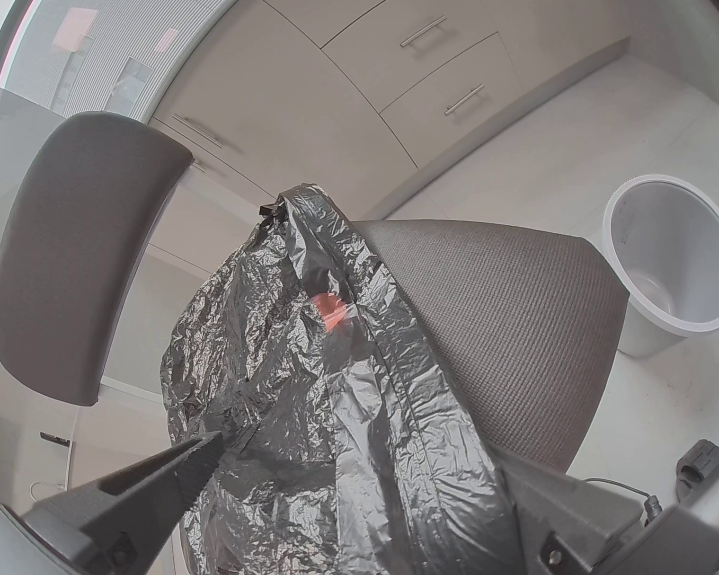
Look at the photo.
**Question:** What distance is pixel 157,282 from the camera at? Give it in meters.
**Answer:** 0.634

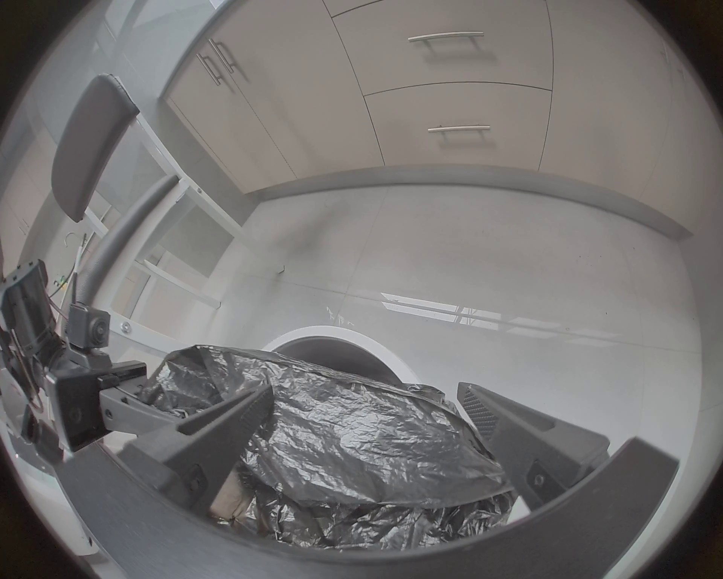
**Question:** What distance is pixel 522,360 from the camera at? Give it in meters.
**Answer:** 0.299

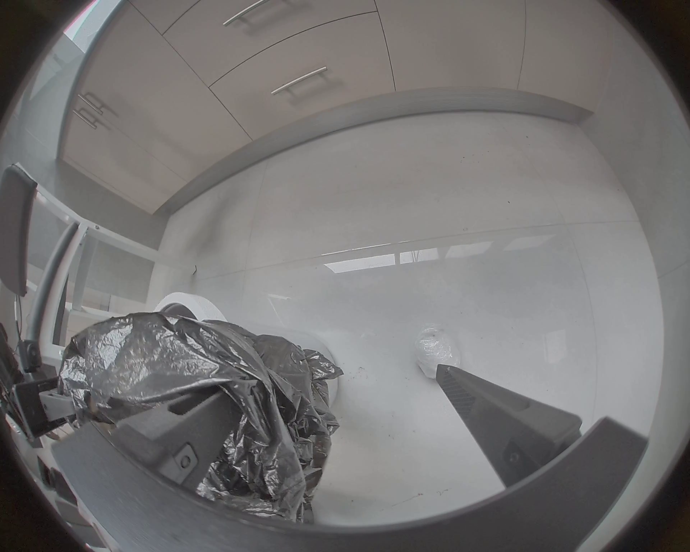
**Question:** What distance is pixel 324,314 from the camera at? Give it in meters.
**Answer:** 0.361

